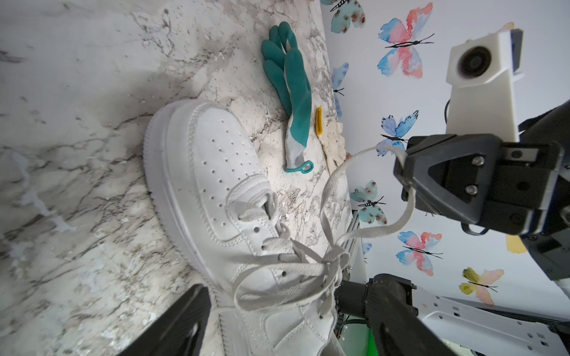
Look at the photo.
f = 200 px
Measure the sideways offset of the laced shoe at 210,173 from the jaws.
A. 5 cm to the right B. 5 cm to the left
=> B
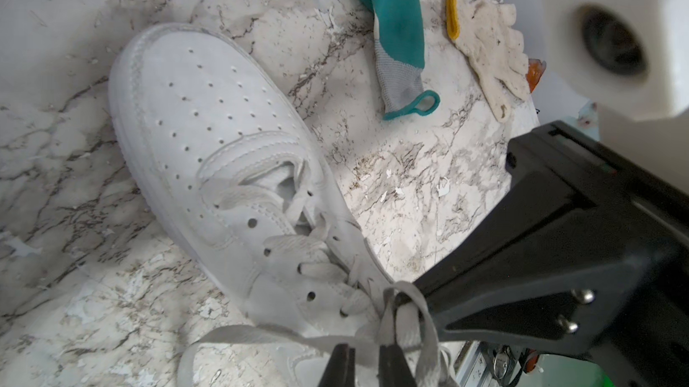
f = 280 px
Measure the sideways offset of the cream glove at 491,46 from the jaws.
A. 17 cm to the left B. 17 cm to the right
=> B
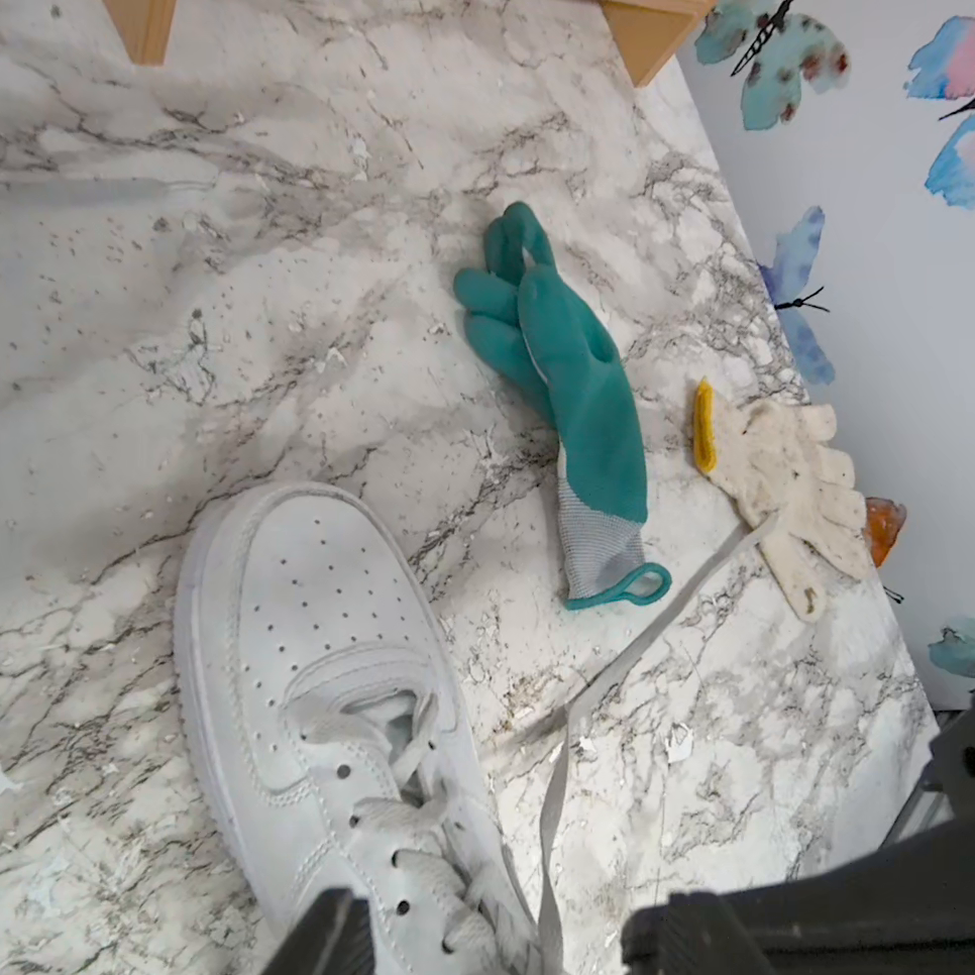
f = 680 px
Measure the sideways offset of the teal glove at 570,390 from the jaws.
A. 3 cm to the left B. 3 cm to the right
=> B
